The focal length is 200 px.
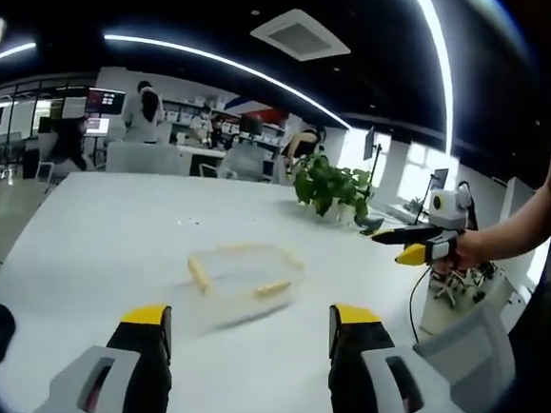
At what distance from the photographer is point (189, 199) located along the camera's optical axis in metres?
0.71

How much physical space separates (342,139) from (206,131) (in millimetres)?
3866

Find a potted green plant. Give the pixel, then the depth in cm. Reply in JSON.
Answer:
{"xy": [332, 184], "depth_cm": 80.9}

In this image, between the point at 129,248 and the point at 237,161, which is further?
the point at 237,161

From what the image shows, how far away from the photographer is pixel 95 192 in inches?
19.85

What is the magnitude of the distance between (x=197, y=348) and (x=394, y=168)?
19.557ft

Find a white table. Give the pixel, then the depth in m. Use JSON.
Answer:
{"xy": [95, 240], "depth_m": 0.299}

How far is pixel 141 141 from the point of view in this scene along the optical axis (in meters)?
2.02

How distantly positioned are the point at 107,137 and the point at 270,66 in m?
3.26

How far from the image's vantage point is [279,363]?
0.20 m

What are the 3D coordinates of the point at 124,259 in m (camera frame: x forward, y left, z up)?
(0.291, 0.282, -0.098)

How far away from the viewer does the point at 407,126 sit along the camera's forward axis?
12.950 feet

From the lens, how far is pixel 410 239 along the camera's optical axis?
12.48 inches

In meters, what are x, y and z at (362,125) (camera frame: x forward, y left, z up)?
(5.051, -2.494, 2.305)

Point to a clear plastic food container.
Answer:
[240, 282]

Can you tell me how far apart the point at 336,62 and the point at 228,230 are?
11.166 ft

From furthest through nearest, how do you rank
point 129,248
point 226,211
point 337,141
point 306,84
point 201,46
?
point 337,141 > point 306,84 > point 201,46 > point 226,211 > point 129,248

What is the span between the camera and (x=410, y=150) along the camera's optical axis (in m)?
4.52

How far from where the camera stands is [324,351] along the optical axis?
237 millimetres

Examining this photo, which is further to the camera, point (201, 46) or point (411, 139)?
point (411, 139)
